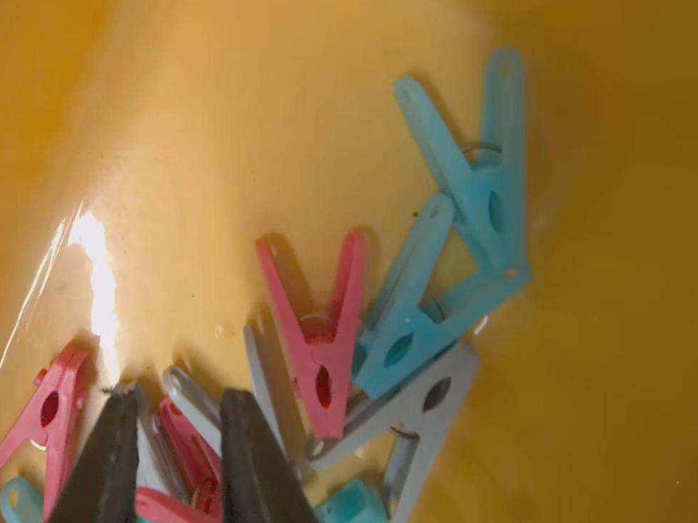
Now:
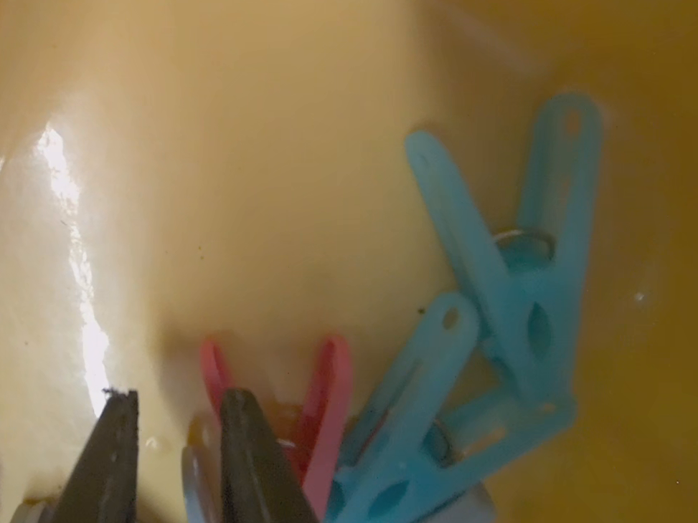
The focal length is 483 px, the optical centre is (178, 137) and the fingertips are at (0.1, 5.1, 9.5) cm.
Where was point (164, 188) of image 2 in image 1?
[225, 129]
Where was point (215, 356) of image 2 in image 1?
[267, 253]
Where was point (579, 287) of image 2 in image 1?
[522, 181]
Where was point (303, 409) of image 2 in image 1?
[331, 295]
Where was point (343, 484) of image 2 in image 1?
[364, 344]
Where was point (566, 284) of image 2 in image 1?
[512, 179]
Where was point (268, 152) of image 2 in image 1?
[298, 99]
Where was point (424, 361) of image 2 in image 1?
[417, 245]
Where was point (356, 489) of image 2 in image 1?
[374, 344]
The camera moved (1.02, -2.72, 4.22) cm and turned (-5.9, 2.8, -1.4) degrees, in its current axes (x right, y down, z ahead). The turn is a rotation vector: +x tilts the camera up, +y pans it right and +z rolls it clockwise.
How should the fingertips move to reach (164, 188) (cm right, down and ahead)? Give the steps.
In image 1: (225, 129)
Lens distortion: small
With the camera's turn undone = (225, 129) rotated by (5.9, -2.8, 1.4) degrees = (202, 80)
Parallax in y = 80 − 188 = -108 px
Pixels from centre = 80 − 137 = -57 px
Depth = (focal length × move down − pixels from centre × move ahead) ÷ parallax = (483 × (-2.72) − (-57) × 4.22) ÷ (-108) = (-1313.76 − (-240.54)) ÷ (-108) = -1073.22 ÷ (-108) = 9.9 cm
Right of the camera = (x − centre x) × depth ÷ focal length = (164 − 178) × 9.9 ÷ 483 = -0.3 cm
Down from the camera = (y − centre y) × depth ÷ focal length = (188 − 137) × 9.9 ÷ 483 = 1.0 cm
From the fingertips = (right, down, depth) − fingertips = (-0.3, 1.0, 9.9) − (0.1, 5.1, 9.5) = (-0.4, -4.1, 0.4) cm
Between the fingers? no
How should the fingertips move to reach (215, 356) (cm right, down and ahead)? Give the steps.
In image 1: (267, 253)
Lens distortion: small
With the camera's turn undone = (267, 253) rotated by (5.9, -2.8, 1.4) degrees = (239, 203)
Parallax in y = 203 − 356 = -153 px
Pixels from centre = 203 − 137 = 66 px
Depth = (focal length × move down − pixels from centre × move ahead) ÷ parallax = (483 × (-2.72) − 66 × 4.22) ÷ (-153) = (-1313.76 − 278.52) ÷ (-153) = -1592.28 ÷ (-153) = 10.4 cm
Right of the camera ≈ 0.8 cm
Down from the camera ≈ 4.4 cm
From the fingertips = (right, down, depth) − fingertips = (0.8, 4.4, 10.4) − (0.1, 5.1, 9.5) = (0.7, -0.7, 0.9) cm
Between the fingers? maybe
